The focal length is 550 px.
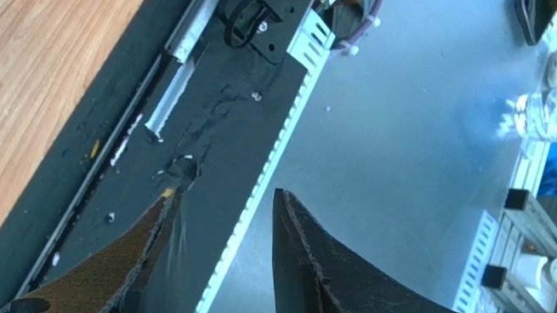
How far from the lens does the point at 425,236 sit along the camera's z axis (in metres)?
0.619

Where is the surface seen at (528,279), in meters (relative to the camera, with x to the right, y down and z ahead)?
(0.329, 0.162, 0.765)

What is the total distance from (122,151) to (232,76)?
0.353 feet

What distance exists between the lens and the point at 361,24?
0.522m

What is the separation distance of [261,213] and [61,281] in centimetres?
36.9

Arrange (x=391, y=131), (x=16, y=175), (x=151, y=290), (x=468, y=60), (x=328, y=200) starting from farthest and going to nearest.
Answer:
(x=468, y=60)
(x=391, y=131)
(x=328, y=200)
(x=16, y=175)
(x=151, y=290)

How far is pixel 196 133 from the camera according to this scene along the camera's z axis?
40.4cm

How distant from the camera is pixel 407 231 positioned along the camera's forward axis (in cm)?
59.6

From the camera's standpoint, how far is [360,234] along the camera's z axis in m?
0.541

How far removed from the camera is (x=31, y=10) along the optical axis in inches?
12.54

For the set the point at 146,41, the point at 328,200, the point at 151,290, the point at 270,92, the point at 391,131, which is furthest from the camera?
the point at 391,131

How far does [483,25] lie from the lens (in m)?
0.690

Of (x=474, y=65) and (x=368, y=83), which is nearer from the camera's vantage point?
(x=368, y=83)

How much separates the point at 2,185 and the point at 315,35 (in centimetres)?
28.7

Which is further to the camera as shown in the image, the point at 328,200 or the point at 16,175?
the point at 328,200

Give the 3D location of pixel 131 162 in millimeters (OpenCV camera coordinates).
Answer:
(-100, 4, 369)

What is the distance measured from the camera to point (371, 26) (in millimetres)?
534

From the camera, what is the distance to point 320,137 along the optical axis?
495 mm

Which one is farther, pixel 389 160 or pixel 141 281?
pixel 389 160

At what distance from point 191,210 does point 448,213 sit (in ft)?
1.177

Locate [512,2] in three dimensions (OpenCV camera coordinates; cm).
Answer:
(30.5, -20.3, 74.1)

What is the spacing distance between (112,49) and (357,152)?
10.32 inches

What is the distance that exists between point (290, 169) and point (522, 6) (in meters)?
0.459
